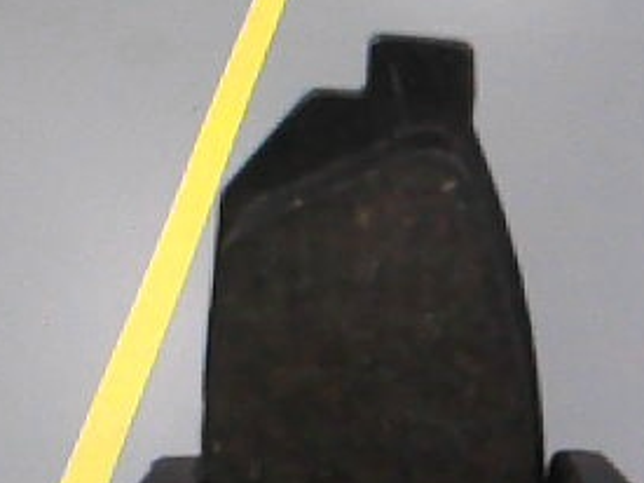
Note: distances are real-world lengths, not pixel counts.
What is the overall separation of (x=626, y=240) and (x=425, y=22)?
1.883 ft

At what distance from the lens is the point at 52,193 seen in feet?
5.55

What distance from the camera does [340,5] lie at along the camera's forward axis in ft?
6.56

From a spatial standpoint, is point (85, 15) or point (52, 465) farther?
point (85, 15)

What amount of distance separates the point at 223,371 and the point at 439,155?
0.03 metres

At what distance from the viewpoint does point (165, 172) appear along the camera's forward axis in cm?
170.9

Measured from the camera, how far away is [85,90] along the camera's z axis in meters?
1.87

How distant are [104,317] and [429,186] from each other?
142.9 cm

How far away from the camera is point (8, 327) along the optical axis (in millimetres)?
1512

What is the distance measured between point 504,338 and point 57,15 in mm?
2013

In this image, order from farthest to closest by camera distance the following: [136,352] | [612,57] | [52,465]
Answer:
[612,57] → [136,352] → [52,465]

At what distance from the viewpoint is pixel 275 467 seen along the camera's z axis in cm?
12.2

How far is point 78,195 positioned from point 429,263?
1614 millimetres

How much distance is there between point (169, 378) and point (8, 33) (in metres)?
0.84

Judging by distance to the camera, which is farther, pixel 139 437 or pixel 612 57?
pixel 612 57

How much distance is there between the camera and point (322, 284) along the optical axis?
0.387 ft

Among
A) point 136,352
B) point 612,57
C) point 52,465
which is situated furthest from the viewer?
point 612,57

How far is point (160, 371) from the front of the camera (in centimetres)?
144.2

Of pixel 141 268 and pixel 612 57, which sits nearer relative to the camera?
pixel 141 268

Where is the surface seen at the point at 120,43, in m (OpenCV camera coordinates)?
(-0.335, -0.331, 1.956)

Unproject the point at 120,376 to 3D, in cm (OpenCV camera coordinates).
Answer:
(-24.8, 16.7, 144.2)

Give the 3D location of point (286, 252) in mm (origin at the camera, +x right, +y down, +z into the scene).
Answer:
(-4, 1, 118)

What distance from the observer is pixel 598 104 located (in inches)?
69.98
